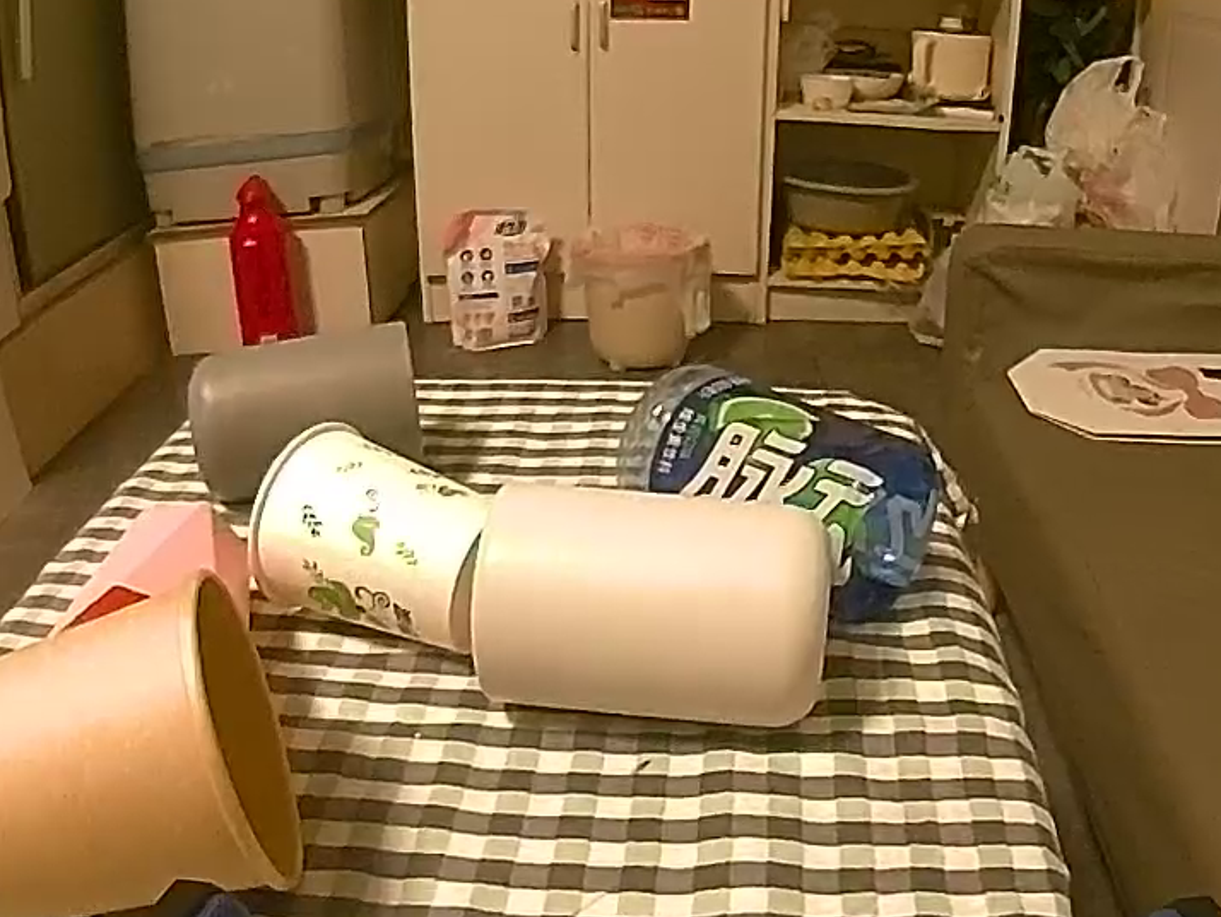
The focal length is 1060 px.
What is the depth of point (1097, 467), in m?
0.943
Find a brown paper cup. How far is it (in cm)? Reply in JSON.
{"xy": [103, 765], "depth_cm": 21.6}
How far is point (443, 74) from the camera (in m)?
1.824
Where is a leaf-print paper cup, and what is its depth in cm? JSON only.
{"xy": [359, 532], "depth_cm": 33.7}
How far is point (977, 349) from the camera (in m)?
1.171
